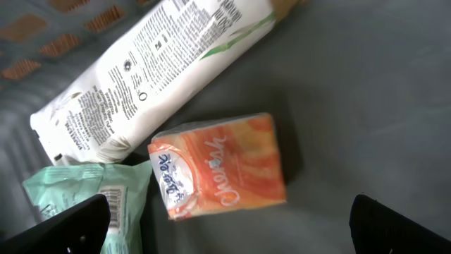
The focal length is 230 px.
1. Give the coordinates of the white pouch relative to where the fingertips meet when the gripper is closed, in cm, camera axes x right, y down, z forward.
(-4.5, -6.7, 3.7)
2. Please provide the x, y, z coordinates, in cm, of the mint-green packet in a frame centered at the closed fingertips of the gripper and aligned with the camera (x right, y down, z forward).
(-9.6, 0.5, 5.7)
